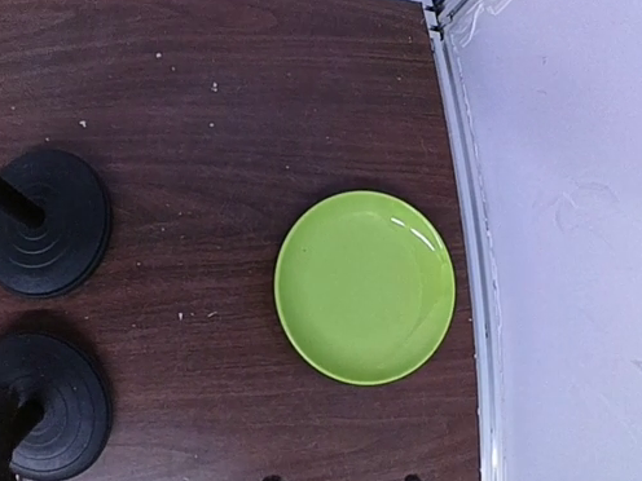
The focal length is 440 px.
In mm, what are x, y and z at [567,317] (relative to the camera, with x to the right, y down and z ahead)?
(217, 66, 342)

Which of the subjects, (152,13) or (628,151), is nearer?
(628,151)

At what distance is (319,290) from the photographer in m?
0.334

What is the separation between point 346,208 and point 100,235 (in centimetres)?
18.8

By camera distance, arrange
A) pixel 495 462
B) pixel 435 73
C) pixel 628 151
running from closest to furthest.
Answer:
pixel 628 151 → pixel 495 462 → pixel 435 73

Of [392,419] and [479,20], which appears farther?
[479,20]

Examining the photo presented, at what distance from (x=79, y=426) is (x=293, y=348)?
170 millimetres

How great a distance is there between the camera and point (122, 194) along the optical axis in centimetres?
31.0

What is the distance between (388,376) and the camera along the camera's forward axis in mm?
328

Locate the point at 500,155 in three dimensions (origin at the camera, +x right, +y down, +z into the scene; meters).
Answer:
(0.186, -0.090, 0.426)

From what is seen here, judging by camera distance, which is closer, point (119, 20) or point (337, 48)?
point (119, 20)

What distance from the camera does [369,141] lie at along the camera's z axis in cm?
37.9

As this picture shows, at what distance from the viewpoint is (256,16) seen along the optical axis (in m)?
0.371

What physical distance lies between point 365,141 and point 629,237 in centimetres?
23.6

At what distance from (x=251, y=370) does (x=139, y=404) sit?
0.089 metres

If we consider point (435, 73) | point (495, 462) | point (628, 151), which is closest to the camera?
point (628, 151)

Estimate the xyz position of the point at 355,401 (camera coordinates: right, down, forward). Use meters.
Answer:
(0.027, 0.128, 0.334)

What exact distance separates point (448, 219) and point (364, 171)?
0.089 m

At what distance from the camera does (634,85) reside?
264 mm

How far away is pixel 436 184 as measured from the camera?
391 mm

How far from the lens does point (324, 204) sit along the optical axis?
1.100ft

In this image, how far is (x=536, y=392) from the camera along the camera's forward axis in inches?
14.39

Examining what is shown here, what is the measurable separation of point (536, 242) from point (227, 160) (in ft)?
0.942
